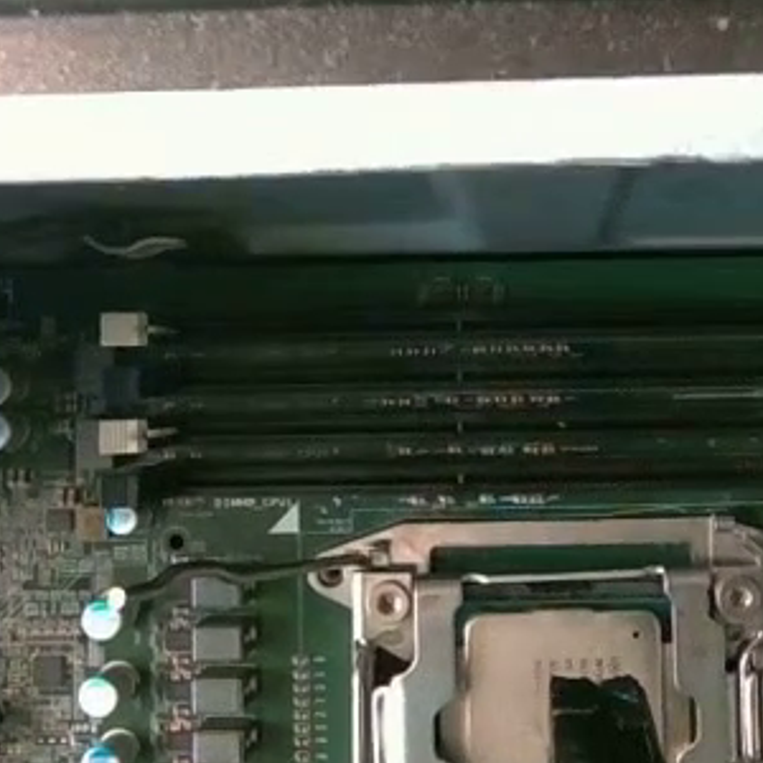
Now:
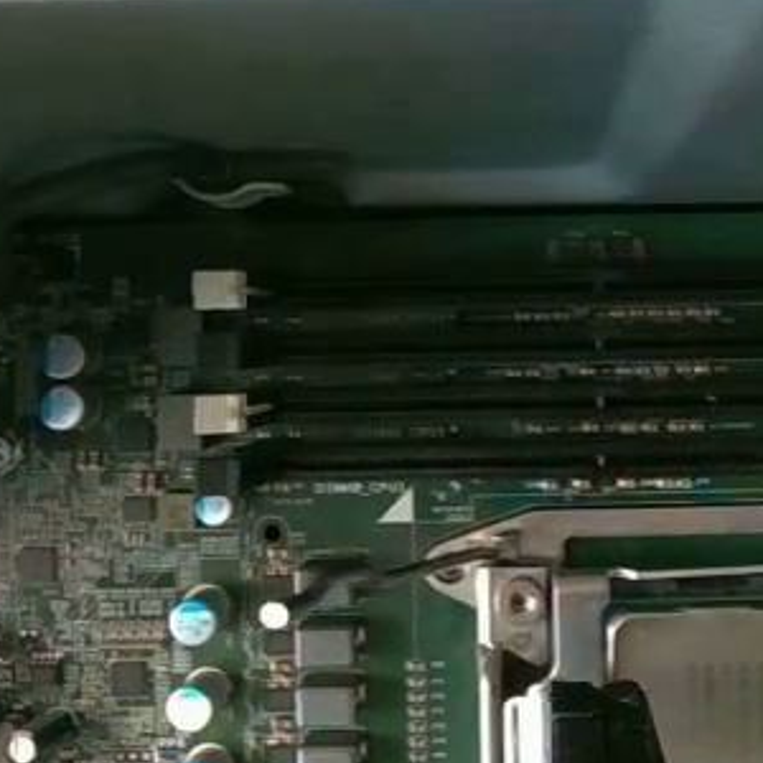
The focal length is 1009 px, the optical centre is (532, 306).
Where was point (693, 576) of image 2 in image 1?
[542, 580]
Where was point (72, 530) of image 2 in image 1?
[1, 539]
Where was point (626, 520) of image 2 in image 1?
[485, 531]
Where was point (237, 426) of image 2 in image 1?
[138, 447]
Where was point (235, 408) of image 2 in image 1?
[135, 431]
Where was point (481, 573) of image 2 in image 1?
[356, 578]
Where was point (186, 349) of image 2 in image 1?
[98, 381]
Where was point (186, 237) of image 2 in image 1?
[112, 281]
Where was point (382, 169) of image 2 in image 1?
[269, 224]
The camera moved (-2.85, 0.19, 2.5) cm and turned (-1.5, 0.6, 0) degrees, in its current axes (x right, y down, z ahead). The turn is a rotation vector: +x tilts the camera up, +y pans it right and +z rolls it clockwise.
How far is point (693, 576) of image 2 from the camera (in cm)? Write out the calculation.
Match in image 1: (542, 580)
Lens distortion: small
With the camera's turn undone = (542, 580) rotated by (1.5, -0.6, 0) degrees = (531, 552)
Parallax in x = 531 - 693 = -162 px
Pixels from centre = 531 - 532 = -1 px
Depth = (focal length * move right - pixels from centre * move ahead) / parallax = (1009 * (-2.85) - (-1) * 2.5) / (-162) = (-2875.65 - (-2.5)) / (-162) = -2873.15 / (-162) = 17.7 cm
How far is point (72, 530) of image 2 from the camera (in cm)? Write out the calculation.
Match in image 1: (1, 539)
Lens distortion: small
With the camera's turn undone = (1, 539) rotated by (1.5, -0.6, 0) degrees = (-9, 513)
Parallax in x = -9 - 72 = -81 px
Pixels from centre = -9 - 532 = -541 px
Depth = (focal length * move right - pixels from centre * move ahead) / parallax = (1009 * (-2.85) - (-541) * 2.5) / (-81) = (-2875.65 - (-1352.5)) / (-81) = -1523.15 / (-81) = 18.8 cm
